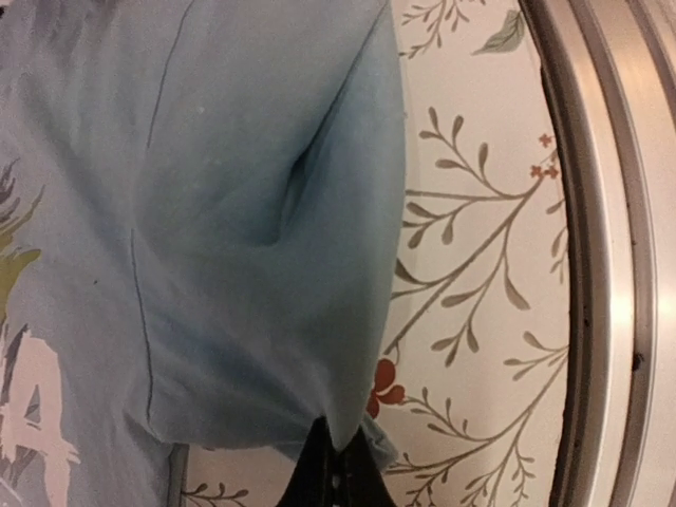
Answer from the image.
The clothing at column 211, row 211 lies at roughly 108 millimetres from the camera.
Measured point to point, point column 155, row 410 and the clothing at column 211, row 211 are 73 millimetres apart.
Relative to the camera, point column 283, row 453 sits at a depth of 100 millimetres.
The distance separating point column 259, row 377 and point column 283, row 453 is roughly 27 millimetres.
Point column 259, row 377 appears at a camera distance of 101 millimetres.
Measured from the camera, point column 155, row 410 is 109 millimetres away.
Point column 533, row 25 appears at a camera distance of 95 millimetres.
